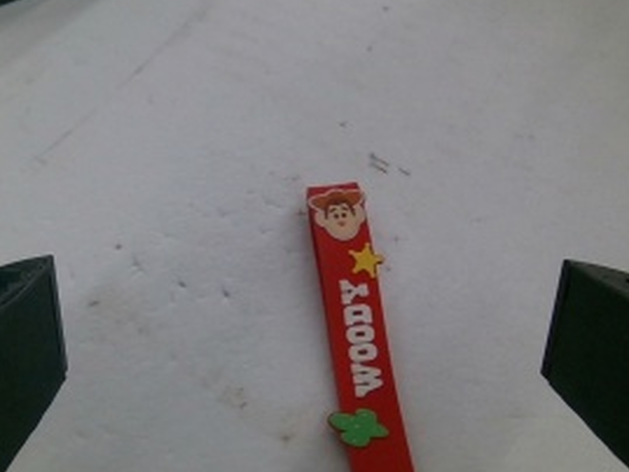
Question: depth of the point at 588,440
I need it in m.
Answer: 0.151 meters.

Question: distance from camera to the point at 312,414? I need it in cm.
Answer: 14.4 centimeters.

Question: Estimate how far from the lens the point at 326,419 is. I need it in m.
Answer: 0.144 meters.

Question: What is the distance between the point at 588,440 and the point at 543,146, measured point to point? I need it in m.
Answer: 0.105 meters.

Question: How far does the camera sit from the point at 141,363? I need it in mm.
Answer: 144 millimeters.

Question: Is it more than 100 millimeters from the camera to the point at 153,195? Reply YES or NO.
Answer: YES.

